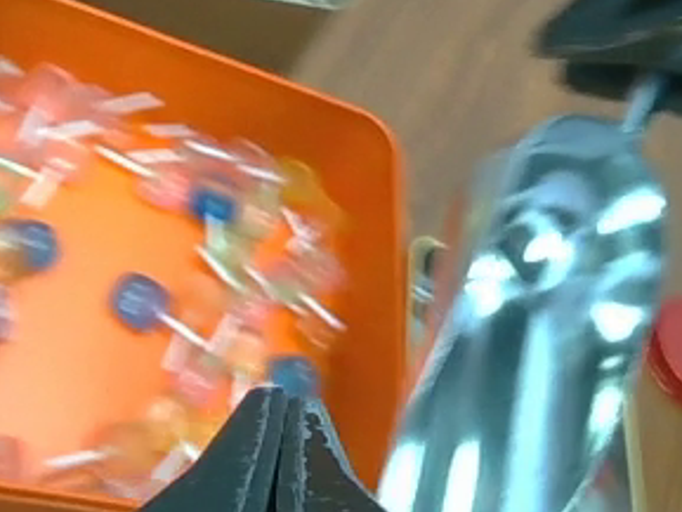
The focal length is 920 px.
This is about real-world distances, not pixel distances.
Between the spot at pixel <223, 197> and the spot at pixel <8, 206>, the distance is 9.0 centimeters.
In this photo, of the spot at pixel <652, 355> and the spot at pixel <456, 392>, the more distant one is the spot at pixel <652, 355>.
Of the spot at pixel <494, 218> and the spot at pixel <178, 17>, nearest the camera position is the spot at pixel <494, 218>.
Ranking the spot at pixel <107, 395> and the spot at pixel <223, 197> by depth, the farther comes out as the spot at pixel <223, 197>.
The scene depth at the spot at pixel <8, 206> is 35.0 centimeters.
